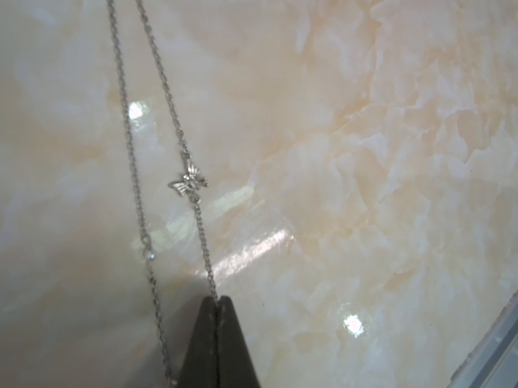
The TCP reaches the butterfly charm after a tool-frame translation of 0.8 cm to the left, 3.5 cm up and 2.4 cm forward.
